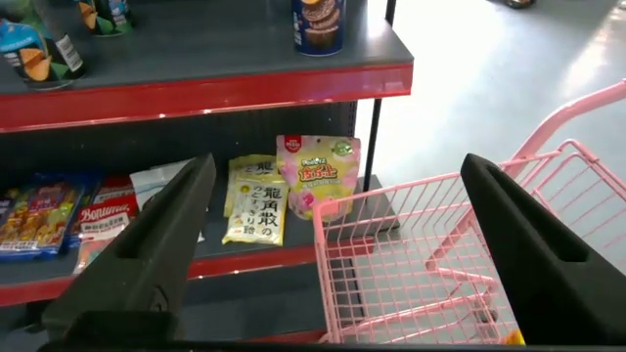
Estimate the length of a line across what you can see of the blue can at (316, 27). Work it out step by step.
Real size ≈ 6.2 cm
Opposite edges: (293, 27), (343, 27)
Size in the image = 343 - 293 = 50 px
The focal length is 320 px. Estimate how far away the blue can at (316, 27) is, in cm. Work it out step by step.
Depth = focal length · real size / size in the image = 320 · 6.2 / 50 = 39.7 cm
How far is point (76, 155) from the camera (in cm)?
81.1
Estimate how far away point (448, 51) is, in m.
2.276
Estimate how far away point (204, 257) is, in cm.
68.8
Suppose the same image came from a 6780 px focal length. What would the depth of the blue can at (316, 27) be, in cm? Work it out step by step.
Depth = focal length · real size / size in the image = 6780 · 6.2 / 50 = 840.7 cm
